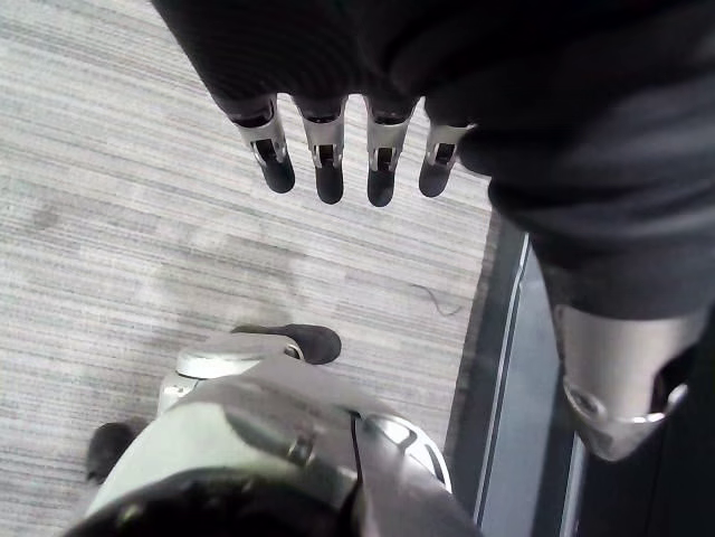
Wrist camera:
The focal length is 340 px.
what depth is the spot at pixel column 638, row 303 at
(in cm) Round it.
6 cm
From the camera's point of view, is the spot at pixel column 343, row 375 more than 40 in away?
No
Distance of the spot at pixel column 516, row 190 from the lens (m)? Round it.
0.07 m
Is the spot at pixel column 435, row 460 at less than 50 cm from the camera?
Yes
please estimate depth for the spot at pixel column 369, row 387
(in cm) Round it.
59 cm
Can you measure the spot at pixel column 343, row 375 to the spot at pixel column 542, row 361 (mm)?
315 mm
